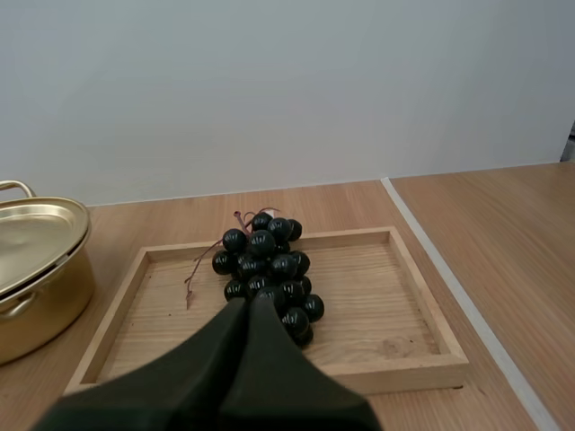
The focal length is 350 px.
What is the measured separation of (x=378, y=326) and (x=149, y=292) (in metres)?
0.206

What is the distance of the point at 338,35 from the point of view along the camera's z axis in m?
0.388

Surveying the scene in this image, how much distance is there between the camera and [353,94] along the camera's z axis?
16.83 inches

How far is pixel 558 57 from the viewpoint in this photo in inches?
16.45

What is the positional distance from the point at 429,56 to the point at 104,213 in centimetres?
46.1

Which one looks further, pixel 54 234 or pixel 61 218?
pixel 61 218

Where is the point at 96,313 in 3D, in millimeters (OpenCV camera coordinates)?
(-176, 87, 315)

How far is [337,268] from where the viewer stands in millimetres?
329

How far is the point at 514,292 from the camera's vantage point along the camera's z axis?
0.296 meters

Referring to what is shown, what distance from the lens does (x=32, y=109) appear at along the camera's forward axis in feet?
1.366

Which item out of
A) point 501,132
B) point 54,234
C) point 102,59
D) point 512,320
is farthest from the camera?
point 501,132

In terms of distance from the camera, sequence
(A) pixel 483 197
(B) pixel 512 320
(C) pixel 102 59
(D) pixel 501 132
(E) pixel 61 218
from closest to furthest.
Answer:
(B) pixel 512 320
(E) pixel 61 218
(C) pixel 102 59
(A) pixel 483 197
(D) pixel 501 132

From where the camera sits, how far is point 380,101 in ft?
1.422

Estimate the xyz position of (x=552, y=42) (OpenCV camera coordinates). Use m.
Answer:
(0.309, -0.208, 0.407)

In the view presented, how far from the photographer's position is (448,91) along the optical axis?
431 millimetres

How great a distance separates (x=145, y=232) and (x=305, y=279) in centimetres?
23.8

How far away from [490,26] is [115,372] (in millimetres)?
506

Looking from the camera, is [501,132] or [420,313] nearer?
[420,313]

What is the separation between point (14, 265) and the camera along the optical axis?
0.867ft

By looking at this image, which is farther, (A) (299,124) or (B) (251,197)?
(B) (251,197)

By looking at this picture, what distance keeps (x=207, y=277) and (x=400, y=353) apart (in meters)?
0.184

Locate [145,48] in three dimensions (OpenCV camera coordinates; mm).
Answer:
(-161, -191, 386)

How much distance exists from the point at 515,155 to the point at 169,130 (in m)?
0.474
